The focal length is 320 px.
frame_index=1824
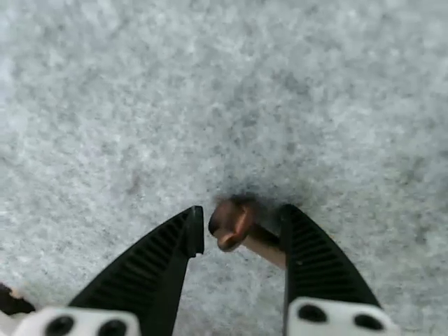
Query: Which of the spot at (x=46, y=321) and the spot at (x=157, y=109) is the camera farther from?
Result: spot at (x=157, y=109)
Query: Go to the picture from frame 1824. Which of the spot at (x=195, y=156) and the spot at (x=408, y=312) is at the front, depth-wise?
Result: spot at (x=195, y=156)
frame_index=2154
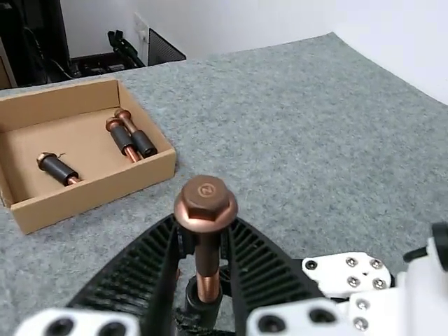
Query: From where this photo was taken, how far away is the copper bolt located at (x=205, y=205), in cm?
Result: 10.8
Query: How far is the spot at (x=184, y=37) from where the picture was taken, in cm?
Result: 114.4
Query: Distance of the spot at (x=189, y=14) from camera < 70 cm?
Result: no
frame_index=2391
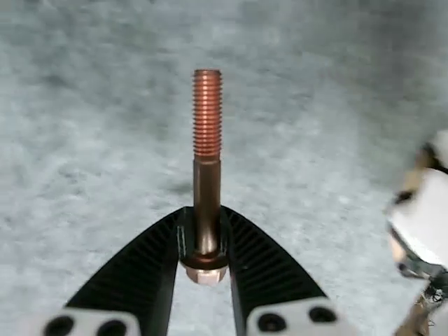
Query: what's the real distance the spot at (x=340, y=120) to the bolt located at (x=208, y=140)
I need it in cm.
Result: 9.6
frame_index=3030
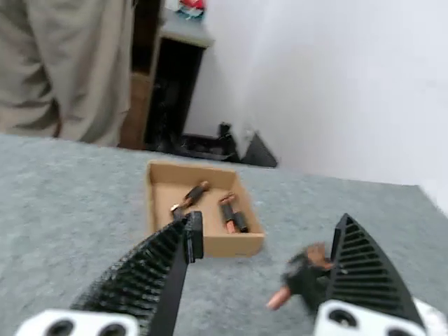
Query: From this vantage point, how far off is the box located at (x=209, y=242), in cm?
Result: 39.3
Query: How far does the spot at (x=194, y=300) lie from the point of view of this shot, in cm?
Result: 36.9
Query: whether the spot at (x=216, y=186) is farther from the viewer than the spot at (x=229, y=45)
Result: no
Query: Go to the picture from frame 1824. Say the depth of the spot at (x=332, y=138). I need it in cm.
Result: 9.9
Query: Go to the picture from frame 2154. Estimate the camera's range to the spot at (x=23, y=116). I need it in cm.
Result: 36.8
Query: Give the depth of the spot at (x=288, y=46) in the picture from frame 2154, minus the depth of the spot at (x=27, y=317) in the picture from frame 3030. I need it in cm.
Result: 30.7
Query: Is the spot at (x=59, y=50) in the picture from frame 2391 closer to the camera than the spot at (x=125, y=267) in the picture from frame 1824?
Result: no
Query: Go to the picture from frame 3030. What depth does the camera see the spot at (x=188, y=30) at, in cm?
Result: 146.1
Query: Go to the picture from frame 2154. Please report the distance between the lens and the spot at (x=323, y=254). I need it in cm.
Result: 30.3
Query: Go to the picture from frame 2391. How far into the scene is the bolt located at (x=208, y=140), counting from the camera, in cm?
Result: 11.2
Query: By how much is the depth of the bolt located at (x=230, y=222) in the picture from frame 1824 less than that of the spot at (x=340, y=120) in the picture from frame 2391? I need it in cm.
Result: 6.3
